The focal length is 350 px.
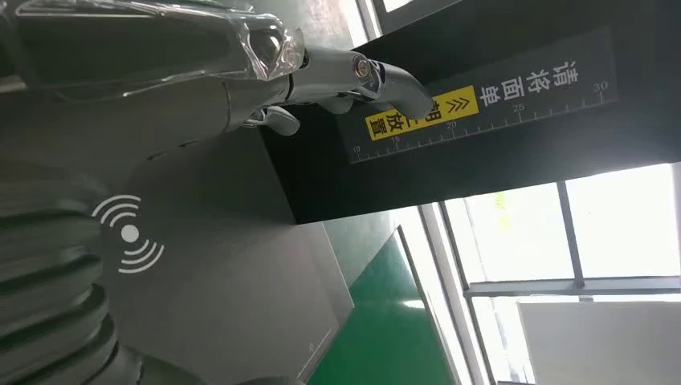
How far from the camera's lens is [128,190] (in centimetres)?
24.0
